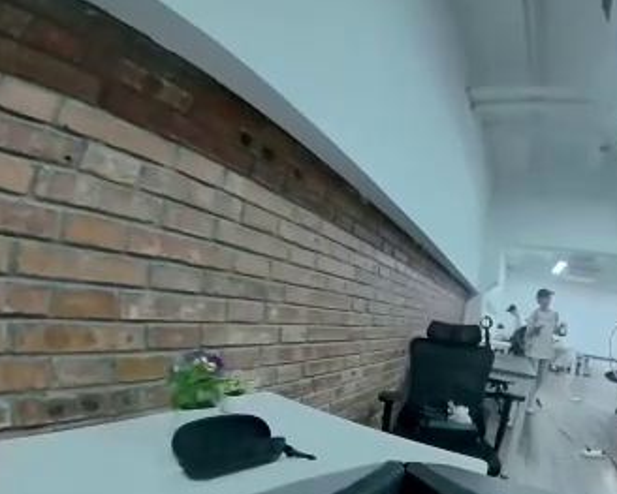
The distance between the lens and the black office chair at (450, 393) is 1.3 metres.
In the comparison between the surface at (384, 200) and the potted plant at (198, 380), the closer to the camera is the potted plant at (198, 380).
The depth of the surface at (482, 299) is 3.0 metres.
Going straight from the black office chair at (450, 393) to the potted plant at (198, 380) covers 1.4 metres.
